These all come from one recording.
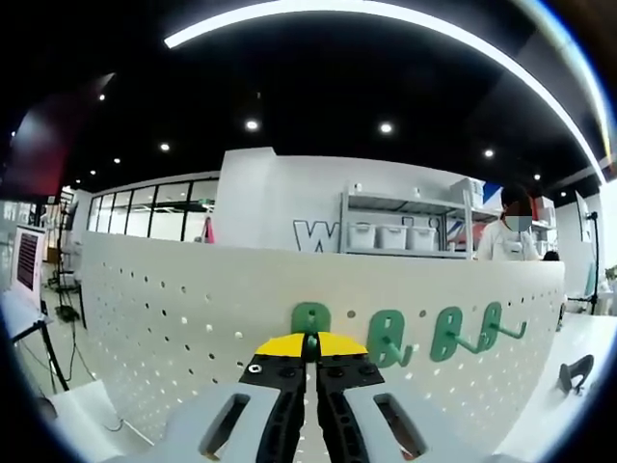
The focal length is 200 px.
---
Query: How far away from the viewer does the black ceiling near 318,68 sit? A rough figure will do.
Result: 1.6 metres
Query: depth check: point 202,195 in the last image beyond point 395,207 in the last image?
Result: Yes
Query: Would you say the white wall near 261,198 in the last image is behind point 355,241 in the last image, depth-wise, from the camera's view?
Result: Yes
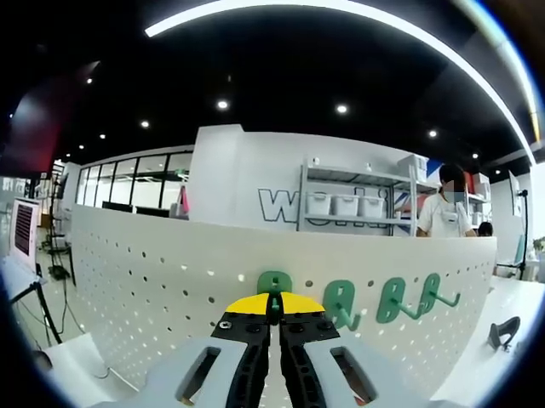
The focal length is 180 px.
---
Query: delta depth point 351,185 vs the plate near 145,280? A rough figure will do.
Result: 2.4 metres
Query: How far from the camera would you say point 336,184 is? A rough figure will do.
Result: 2.5 metres
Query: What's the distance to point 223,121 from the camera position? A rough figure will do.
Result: 2.7 metres
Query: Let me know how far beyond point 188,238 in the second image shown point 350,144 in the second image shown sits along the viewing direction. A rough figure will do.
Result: 2.4 metres
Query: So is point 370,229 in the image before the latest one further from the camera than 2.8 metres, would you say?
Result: No
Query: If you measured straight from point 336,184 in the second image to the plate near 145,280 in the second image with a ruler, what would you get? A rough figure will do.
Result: 2.6 metres
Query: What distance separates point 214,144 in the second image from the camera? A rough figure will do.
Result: 2.4 metres
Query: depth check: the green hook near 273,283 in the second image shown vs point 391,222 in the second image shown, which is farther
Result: Point 391,222 in the second image shown
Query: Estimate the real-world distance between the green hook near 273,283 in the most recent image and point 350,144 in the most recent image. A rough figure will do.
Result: 2.9 metres
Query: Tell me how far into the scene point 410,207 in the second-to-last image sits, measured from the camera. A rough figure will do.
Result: 2.3 metres
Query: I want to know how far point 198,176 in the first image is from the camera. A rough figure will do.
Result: 3.4 metres
